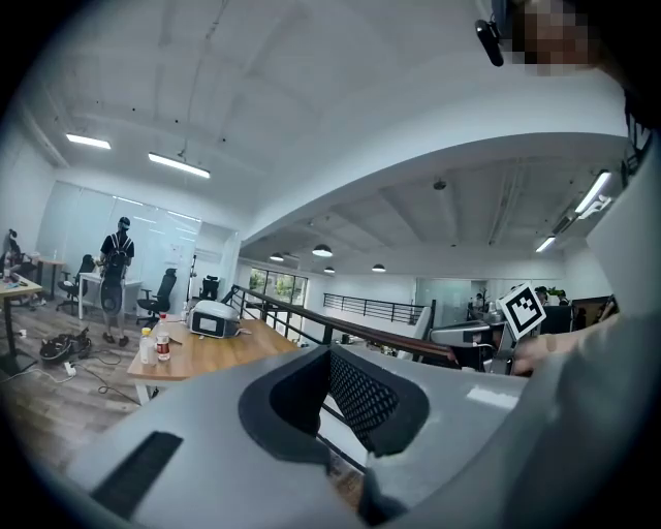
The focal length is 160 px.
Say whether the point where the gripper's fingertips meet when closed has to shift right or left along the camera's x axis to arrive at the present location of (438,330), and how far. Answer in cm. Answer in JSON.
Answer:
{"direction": "right", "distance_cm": 18.6}

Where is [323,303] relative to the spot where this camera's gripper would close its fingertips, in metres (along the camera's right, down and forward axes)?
(-0.344, 2.097, 8.806)

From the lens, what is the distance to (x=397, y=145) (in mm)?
1008

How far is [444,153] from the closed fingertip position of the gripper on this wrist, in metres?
1.287

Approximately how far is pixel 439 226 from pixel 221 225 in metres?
6.232

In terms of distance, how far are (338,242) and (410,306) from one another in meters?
4.062

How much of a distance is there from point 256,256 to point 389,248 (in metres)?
5.925

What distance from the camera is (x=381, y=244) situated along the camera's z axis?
6.289 m

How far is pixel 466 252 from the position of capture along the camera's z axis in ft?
15.217

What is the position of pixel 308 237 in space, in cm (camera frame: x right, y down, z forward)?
(-90.4, -124.3, 653.4)

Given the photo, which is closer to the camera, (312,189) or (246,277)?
(312,189)

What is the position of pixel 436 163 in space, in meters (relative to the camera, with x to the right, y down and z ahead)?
(0.763, -0.734, 0.870)

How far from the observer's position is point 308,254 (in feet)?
24.478

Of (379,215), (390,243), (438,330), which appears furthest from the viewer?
(390,243)

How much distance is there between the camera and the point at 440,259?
522.3 cm

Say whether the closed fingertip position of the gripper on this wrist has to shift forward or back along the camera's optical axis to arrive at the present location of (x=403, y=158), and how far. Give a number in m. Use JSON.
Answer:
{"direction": "forward", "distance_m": 0.840}

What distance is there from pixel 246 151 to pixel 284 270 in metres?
5.590

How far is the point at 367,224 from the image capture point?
499.5 cm

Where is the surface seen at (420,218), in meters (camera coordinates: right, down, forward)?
(2.658, -1.395, 4.074)

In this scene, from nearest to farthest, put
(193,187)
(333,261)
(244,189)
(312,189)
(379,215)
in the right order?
(312,189) → (193,187) → (244,189) → (379,215) → (333,261)

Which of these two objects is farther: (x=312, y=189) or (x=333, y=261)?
(x=333, y=261)

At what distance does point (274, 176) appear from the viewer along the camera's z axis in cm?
299.0

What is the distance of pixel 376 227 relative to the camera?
507.9 centimetres

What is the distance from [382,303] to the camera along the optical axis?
21.532 feet

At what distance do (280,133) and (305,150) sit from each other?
76.9cm

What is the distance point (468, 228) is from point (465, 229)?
0.368 feet

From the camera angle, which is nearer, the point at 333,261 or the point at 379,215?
the point at 379,215
